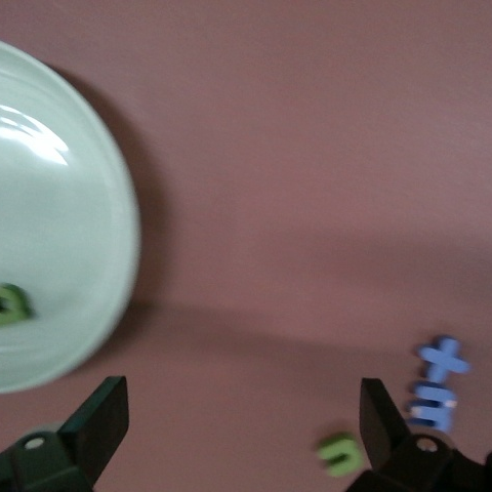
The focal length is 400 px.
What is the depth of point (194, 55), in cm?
22.1
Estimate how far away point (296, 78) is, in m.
0.22
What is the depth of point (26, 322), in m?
0.24
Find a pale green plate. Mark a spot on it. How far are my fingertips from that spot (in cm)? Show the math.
Where the fingertips would meet: at (243, 400), depth ≈ 16.4 cm
Pale green plate: at (38, 210), depth ≈ 23.3 cm
Forward = object depth - fingertip depth = 23.3 - 16.4 = 6.9 cm
Right of the fingertips ≈ -12.6 cm
Down from the fingertips ≈ -8.6 cm
Total distance = √(forward² + right² + down²) = √(6.9² + (-12.6)² + (-8.6)²) = 16.7 cm
